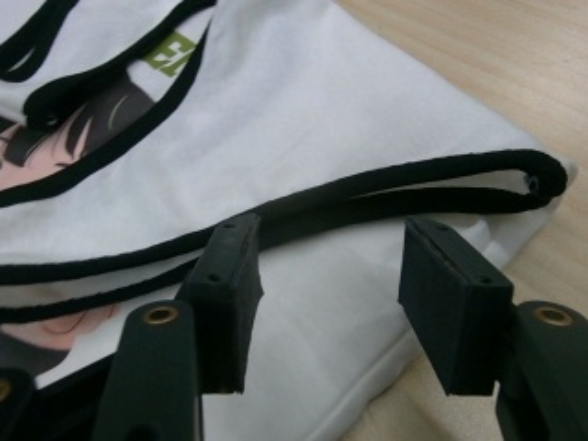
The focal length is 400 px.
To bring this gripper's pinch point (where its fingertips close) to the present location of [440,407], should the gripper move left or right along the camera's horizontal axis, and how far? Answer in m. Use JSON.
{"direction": "right", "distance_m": 0.031}

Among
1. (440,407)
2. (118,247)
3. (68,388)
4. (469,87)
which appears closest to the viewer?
(68,388)

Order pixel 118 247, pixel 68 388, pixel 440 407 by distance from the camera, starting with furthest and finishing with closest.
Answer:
pixel 118 247, pixel 440 407, pixel 68 388

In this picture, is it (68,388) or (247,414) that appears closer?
(68,388)

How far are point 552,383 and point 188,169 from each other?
0.426 ft

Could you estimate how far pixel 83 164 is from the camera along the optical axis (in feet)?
0.52

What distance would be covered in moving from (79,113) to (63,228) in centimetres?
5.9

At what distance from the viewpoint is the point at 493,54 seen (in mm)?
170

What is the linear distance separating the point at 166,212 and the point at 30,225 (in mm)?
53

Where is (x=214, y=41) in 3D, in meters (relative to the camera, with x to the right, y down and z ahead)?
(-0.038, -0.084, 0.187)

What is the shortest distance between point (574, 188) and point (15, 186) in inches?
8.16

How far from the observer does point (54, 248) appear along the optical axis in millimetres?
141

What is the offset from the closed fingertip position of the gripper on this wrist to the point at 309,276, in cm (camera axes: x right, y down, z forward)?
(-0.4, 0.9, 1.3)

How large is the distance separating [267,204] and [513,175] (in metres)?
0.08

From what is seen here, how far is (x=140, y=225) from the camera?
0.465 ft

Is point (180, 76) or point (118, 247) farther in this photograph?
point (180, 76)

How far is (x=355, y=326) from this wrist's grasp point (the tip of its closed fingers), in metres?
0.02

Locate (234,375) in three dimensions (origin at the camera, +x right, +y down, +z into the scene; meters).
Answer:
(-0.011, 0.028, 0.073)

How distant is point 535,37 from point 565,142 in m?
0.06

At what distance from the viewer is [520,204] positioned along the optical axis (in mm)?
128

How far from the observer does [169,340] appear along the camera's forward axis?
0.06 metres

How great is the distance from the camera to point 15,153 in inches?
6.58

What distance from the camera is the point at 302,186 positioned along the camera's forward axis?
0.14 metres

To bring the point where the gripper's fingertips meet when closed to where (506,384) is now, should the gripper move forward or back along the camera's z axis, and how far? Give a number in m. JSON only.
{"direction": "back", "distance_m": 0.045}

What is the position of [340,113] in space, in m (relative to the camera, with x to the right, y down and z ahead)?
(0.018, -0.042, 0.158)

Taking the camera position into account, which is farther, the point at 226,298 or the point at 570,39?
the point at 570,39

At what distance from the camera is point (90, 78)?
176 millimetres
